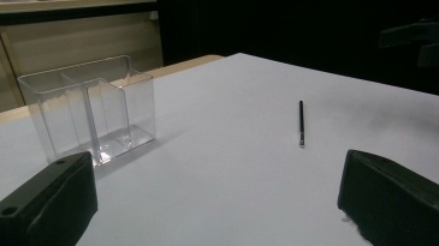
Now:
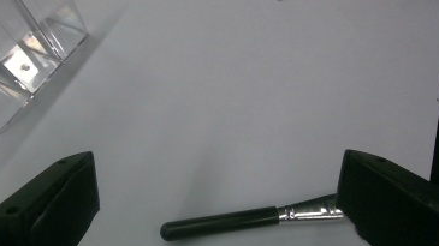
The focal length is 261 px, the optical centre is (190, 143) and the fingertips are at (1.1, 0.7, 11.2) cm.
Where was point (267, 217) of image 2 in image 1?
out of view
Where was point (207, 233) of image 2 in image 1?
out of view
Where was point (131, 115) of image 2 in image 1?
[164, 193]
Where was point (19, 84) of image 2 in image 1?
[98, 155]
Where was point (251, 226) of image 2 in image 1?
out of view
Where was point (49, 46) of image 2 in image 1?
[127, 139]
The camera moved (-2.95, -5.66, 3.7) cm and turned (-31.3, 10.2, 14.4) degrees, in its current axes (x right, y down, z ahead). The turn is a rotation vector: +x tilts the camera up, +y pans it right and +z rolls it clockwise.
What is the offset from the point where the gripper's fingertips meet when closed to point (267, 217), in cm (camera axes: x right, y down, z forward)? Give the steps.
In image 1: out of view, so can't triangulate
Depth ≈ 16.2 cm
Right of the camera = (x - centre x) * depth / focal length = (267 - 190) * 16.2 / 261 = 4.8 cm
Down from the camera = (y - centre y) * depth / focal length = (217 - 143) * 16.2 / 261 = 4.6 cm
From the fingertips = (right, down, depth) - fingertips = (4.8, 4.6, 16.2) - (1.1, 0.7, 11.2) = (3.7, 3.9, 5.0) cm
Would closing now pinch that exact spot? no
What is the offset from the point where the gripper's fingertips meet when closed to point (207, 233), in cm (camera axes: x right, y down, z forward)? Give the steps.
In image 1: out of view, so can't triangulate
Depth ≈ 16.2 cm
Right of the camera = (x - centre x) * depth / focal length = (207 - 190) * 16.2 / 261 = 1.1 cm
Down from the camera = (y - centre y) * depth / focal length = (233 - 143) * 16.2 / 261 = 5.6 cm
From the fingertips = (right, down, depth) - fingertips = (1.1, 5.6, 16.2) - (1.1, 0.7, 11.2) = (0.0, 4.9, 5.0) cm
Would closing now pinch that exact spot? no
